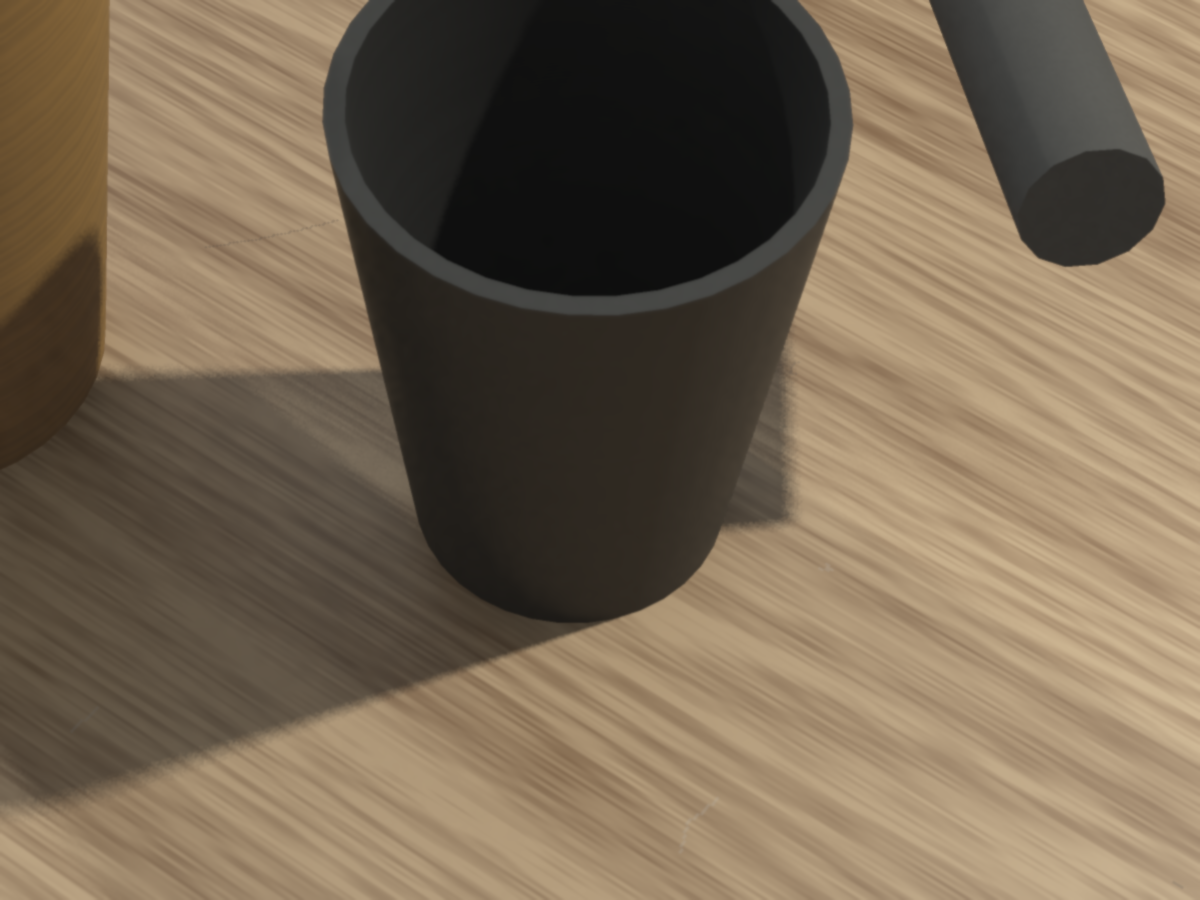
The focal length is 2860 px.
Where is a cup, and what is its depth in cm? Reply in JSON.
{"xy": [581, 197], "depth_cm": 44.0}
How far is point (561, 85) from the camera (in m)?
0.42
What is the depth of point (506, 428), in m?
0.39
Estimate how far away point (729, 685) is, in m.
0.44
